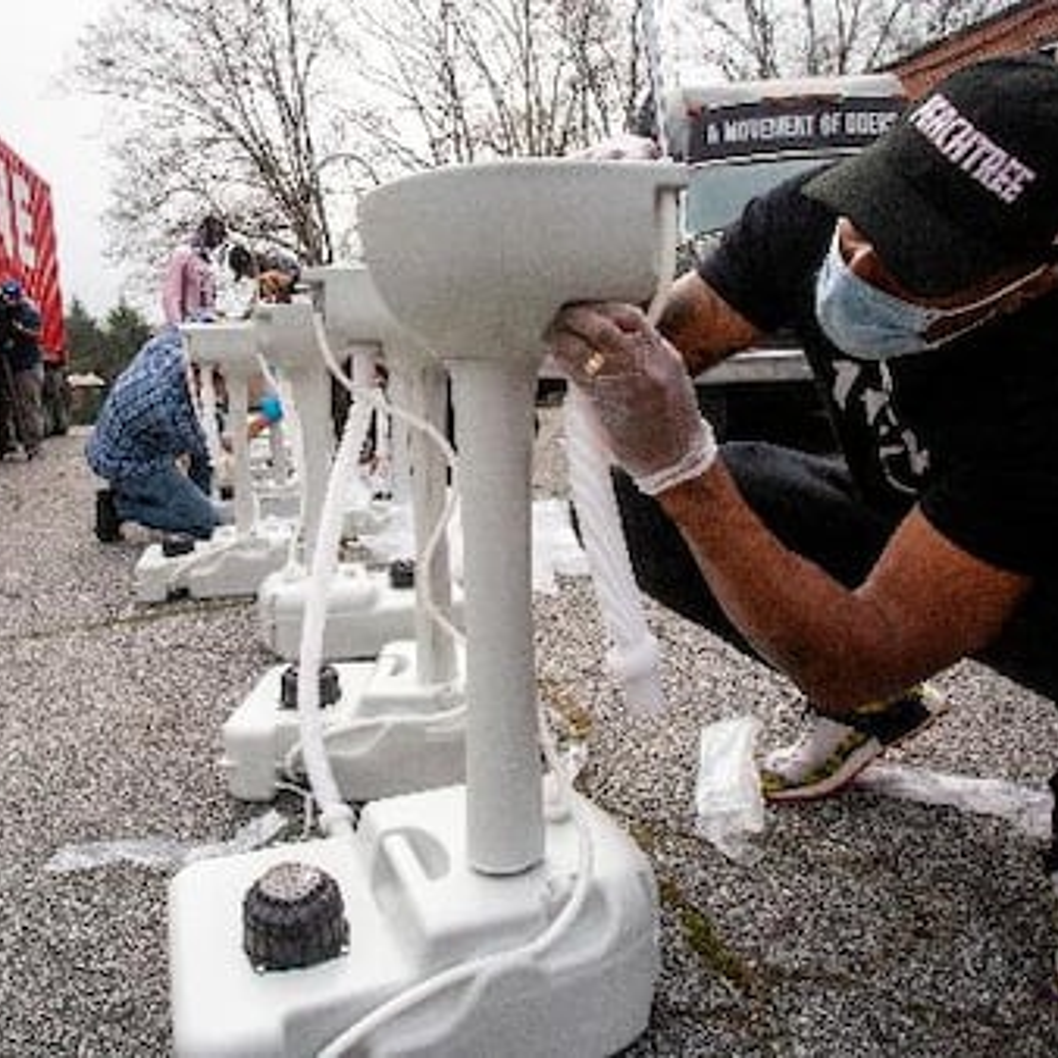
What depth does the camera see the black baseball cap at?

1.24 metres

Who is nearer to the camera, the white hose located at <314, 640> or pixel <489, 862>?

pixel <489, 862>

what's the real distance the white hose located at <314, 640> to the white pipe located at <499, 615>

0.33 metres

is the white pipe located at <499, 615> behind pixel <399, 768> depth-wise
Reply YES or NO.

NO

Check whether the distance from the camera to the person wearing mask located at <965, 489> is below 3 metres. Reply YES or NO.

YES

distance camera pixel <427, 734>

1.81 metres

